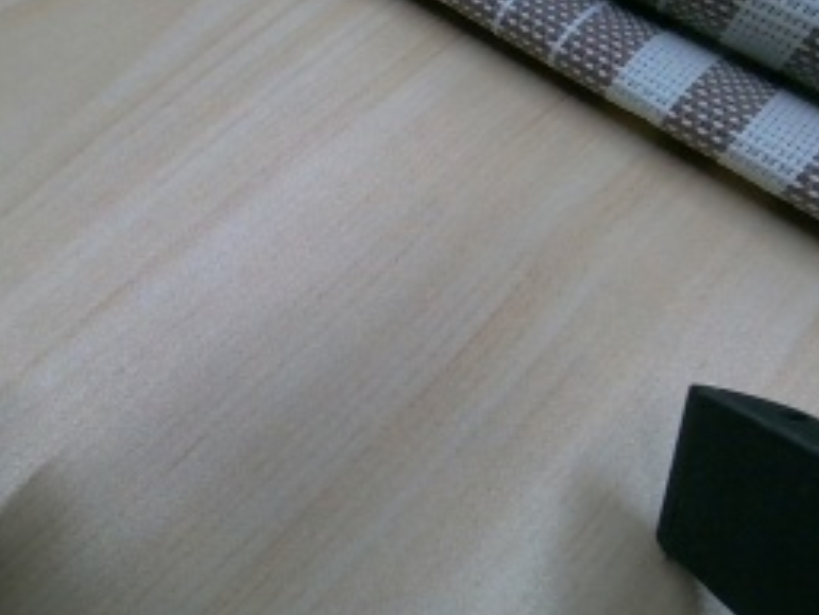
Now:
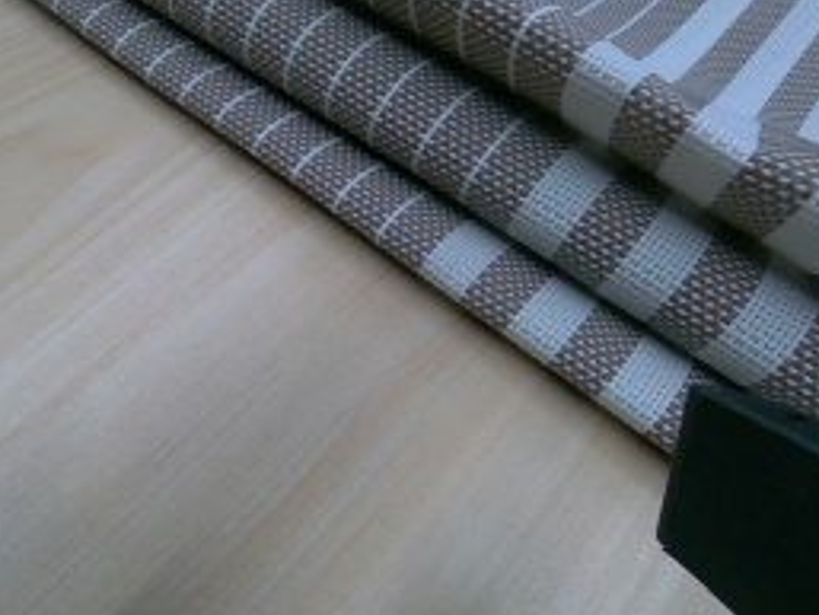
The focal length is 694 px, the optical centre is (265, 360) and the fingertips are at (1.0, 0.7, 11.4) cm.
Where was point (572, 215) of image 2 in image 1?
[810, 15]
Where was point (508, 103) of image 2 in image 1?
out of view
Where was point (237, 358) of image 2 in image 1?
[389, 195]
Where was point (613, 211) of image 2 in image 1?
out of view
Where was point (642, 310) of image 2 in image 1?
out of view
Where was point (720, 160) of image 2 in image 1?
out of view
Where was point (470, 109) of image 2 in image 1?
out of view
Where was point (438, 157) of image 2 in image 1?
out of view
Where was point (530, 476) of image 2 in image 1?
[762, 327]
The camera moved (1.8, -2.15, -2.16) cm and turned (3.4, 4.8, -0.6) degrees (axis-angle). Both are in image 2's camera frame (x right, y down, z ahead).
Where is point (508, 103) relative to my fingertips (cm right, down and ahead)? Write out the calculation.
Match in image 1: out of view, so can't triangulate
Estimated depth: about 15.2 cm
Right of the camera = (x - centre x) * depth / focal length = (508 - 265) * 15.2 / 694 = 5.3 cm
Down from the camera = (y - centre y) * depth / focal length = (103 - 360) * 15.2 / 694 = -5.6 cm
Offset = (right, down, depth) - fingertips = (5.3, -5.6, 15.2) - (1.0, 0.7, 11.4) = (4.3, -6.3, 3.8) cm
Between the fingers? no
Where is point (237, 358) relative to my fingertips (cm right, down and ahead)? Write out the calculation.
Match in image 1: (389, 195)
Lens distortion: small
Corrected for the turn = (389, 195) rotated by (-3.4, -4.8, 0.6) degrees = (330, 241)
Parallax in y = 241 - 358 = -117 px
Pixels from centre = 241 - 360 = -119 px
Depth = (focal length * move down - pixels from centre * move ahead) / parallax = (694 * (-2.15) - (-119) * (-2.16)) / (-117) = (-1492.1 - 257.04) / (-117) = -1749.14 / (-117) = 14.9 cm
Right of the camera = (x - centre x) * depth / focal length = (237 - 265) * 14.9 / 694 = -0.6 cm
Down from the camera = (y - centre y) * depth / focal length = (358 - 360) * 14.9 / 694 = 0.0 cm
Offset = (right, down, depth) - fingertips = (-0.6, 0.0, 14.9) - (1.0, 0.7, 11.4) = (-1.6, -0.7, 3.5) cm
Between the fingers? no
